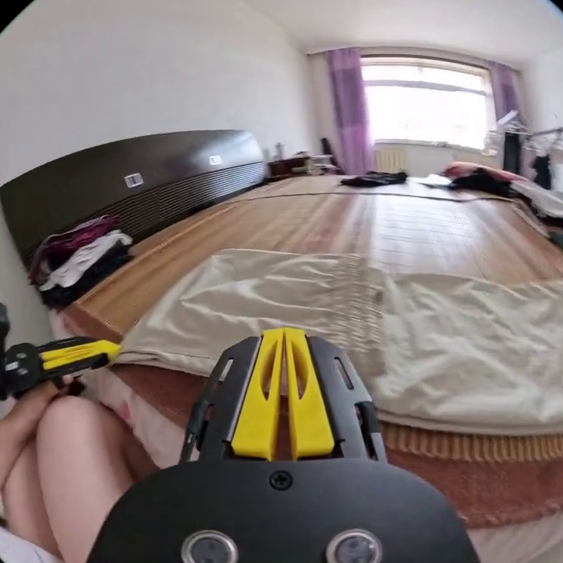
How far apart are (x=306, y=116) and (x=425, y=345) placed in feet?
23.262

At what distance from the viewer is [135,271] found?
1.169 m

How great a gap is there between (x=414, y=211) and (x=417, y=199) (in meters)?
0.396

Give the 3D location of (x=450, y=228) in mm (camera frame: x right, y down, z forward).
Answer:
(935, -317, 1016)

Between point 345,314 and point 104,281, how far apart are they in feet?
4.675

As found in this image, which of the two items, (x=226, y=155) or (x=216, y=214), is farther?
(x=226, y=155)

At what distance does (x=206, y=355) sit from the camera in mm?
467

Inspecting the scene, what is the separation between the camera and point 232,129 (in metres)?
3.373

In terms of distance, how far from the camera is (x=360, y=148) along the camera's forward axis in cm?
587.7

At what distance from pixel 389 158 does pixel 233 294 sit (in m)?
7.342

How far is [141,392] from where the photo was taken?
446 millimetres

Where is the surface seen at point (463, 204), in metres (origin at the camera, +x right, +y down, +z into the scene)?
(1.489, -0.677, 1.416)

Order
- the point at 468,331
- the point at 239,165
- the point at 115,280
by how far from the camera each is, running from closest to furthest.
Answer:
the point at 468,331, the point at 115,280, the point at 239,165

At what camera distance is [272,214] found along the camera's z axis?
63.86 inches

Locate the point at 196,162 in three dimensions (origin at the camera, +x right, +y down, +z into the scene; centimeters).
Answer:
(-117.8, -170.4, 277.5)

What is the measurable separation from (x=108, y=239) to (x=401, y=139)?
739.1cm

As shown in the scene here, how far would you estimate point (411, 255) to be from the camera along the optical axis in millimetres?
821

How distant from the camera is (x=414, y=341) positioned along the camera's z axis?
17.20 inches

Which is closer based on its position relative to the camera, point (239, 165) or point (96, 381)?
point (96, 381)

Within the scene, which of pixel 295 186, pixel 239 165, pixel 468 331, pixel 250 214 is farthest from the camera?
pixel 239 165

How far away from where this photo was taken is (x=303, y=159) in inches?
166.66

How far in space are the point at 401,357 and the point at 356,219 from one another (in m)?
1.042

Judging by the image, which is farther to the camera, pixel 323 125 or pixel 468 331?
pixel 323 125
